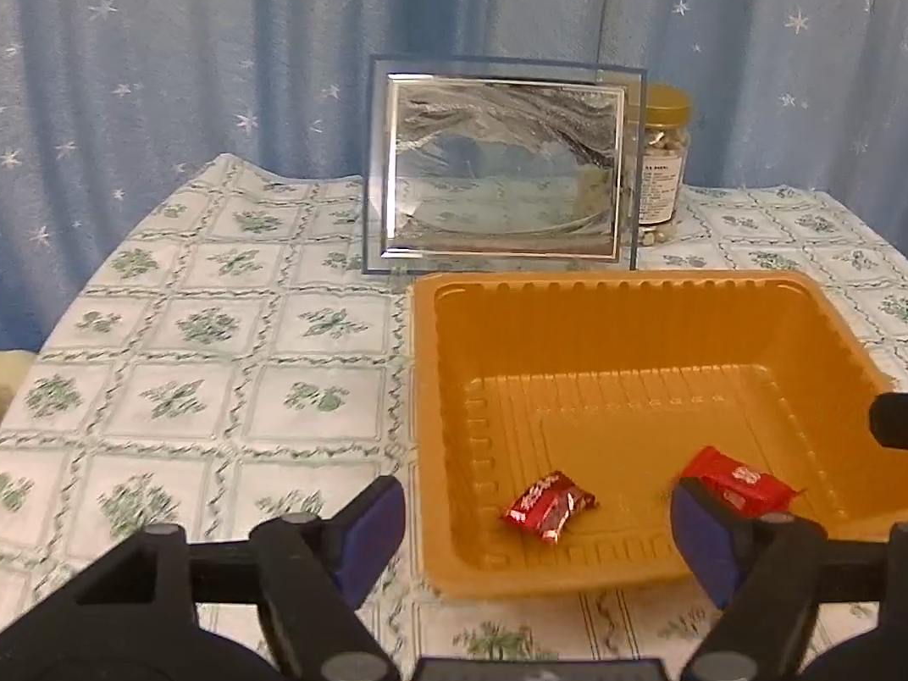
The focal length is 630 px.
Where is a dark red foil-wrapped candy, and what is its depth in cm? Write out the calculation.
Position in the image: (550, 501)
Opposite edges: (529, 487), (565, 525)
Size in the image = √((565 − 529)² + (525 − 487)²) = 52 px
True size ≈ 2.7 cm
Distance = focal length × true size ÷ size in the image = 630 × 2.7 ÷ 52 = 32.7 cm
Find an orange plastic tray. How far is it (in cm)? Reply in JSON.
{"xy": [606, 378], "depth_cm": 41.7}
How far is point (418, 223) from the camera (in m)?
0.481
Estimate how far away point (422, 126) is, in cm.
46.1
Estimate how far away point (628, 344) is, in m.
0.413
